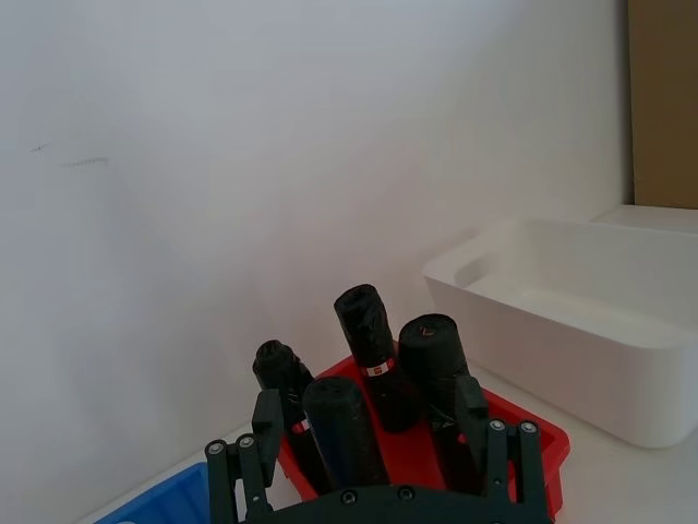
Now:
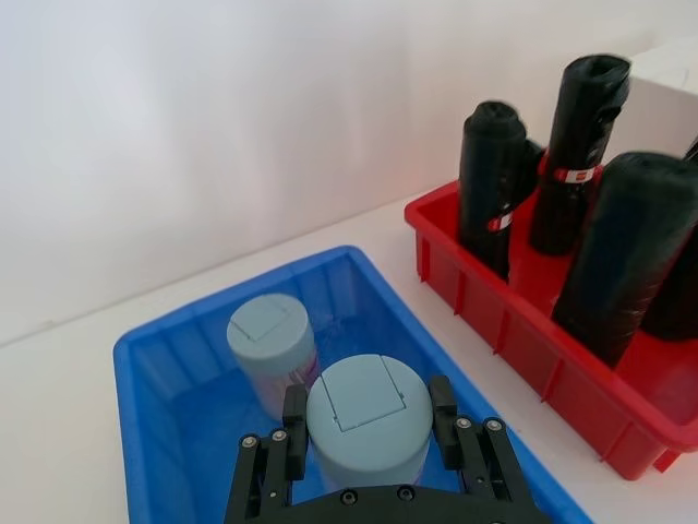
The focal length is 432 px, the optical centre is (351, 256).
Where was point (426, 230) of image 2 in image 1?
hidden
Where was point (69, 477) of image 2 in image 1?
out of view
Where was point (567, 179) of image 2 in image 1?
[369, 374]
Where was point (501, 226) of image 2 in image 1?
[304, 428]
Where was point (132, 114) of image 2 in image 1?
[39, 388]
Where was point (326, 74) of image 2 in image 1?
[194, 324]
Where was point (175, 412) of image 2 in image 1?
out of view
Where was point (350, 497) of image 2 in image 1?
on the gripper
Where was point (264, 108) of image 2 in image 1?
[147, 359]
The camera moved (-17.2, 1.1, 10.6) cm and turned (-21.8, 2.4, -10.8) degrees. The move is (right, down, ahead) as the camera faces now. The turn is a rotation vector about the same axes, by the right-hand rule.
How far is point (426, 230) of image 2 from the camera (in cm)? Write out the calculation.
Same point in image 1: hidden, so can't triangulate
Depth by eye ≈ 33.1 cm
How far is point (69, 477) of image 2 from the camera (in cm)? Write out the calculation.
Same point in image 1: out of view, so can't triangulate
Depth by eye ≈ 28.6 cm
